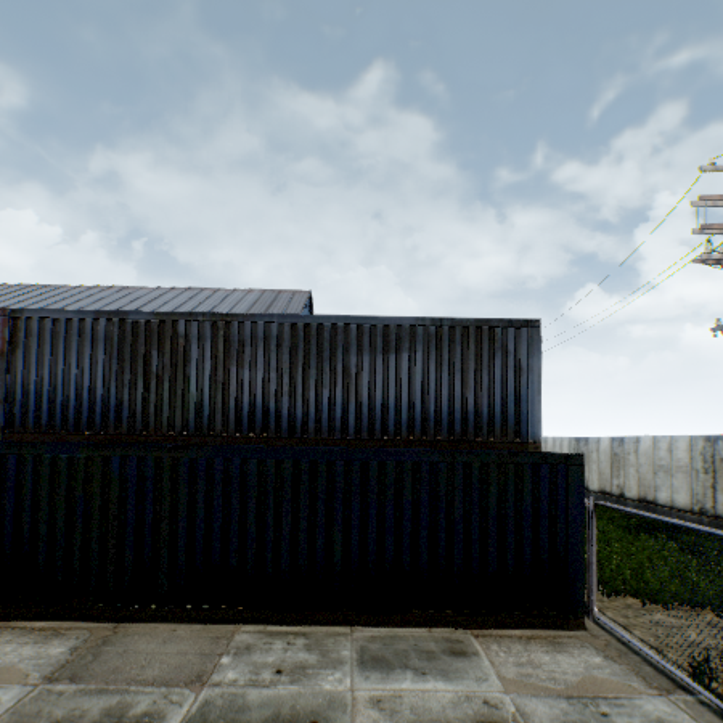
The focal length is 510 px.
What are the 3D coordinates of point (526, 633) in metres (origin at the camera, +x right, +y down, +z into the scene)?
(2.75, 4.57, 8.18)

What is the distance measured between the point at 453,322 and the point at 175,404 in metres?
6.52

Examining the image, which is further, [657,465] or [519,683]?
[657,465]

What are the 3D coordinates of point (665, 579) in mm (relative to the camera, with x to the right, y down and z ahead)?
(6739, 4854, 11001)

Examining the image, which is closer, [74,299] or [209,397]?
[209,397]

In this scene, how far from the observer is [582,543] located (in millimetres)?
8597

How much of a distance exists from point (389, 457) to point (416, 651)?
309 centimetres

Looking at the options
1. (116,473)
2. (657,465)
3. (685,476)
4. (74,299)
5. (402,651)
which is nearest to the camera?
(402,651)

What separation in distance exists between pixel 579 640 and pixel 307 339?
25.7ft

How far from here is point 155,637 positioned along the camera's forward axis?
769cm

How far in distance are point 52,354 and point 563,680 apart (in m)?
11.8

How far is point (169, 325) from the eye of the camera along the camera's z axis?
11703 millimetres

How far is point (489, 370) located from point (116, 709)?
30.2 ft

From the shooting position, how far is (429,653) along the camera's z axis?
7.32m

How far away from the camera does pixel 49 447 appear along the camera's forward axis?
8.74 metres

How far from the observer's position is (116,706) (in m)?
5.62

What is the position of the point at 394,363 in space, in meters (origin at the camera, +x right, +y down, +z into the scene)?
(0.74, 0.11, 11.65)

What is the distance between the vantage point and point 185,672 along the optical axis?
6515 mm

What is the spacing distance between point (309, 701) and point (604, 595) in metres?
8.11

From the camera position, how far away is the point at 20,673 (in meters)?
6.36

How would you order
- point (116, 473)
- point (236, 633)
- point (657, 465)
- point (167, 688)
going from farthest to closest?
1. point (657, 465)
2. point (116, 473)
3. point (236, 633)
4. point (167, 688)

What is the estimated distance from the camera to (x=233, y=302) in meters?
44.0

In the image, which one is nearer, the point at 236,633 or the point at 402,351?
the point at 236,633
